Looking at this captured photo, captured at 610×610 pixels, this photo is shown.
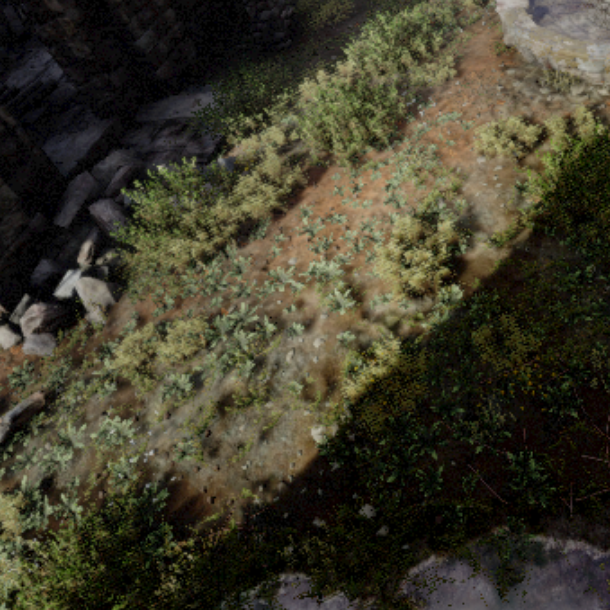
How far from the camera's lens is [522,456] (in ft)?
15.9

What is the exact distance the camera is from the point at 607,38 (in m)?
6.68

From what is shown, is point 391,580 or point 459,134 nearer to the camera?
point 391,580

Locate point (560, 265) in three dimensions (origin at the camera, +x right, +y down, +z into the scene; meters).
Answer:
(2.57, -0.41, 5.57)

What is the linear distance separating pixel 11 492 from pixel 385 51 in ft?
25.2

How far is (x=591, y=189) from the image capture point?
5.89 m

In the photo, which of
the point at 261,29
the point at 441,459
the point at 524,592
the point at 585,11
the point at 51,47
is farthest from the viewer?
the point at 261,29

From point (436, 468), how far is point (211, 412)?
8.00 feet

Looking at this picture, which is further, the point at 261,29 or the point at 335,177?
the point at 261,29

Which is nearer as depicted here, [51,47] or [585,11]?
[585,11]

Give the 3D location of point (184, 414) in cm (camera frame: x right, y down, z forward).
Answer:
(-123, 109, 655)

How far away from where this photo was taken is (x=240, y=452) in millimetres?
6011

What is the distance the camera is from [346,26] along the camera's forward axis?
10555 millimetres

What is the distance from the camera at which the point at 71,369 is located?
302 inches

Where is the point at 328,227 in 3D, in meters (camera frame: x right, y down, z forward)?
(0.32, -1.01, 7.23)

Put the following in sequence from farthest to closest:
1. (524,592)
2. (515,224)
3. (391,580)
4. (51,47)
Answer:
(51,47)
(515,224)
(391,580)
(524,592)

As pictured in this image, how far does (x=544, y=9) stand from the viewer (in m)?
7.49

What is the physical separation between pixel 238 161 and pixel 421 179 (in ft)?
10.1

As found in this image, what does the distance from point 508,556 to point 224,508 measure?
2547mm

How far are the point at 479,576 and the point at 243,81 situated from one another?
27.5 ft

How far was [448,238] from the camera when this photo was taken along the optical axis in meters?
6.18

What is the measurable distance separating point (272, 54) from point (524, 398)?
8.38 meters

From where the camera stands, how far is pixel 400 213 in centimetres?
687
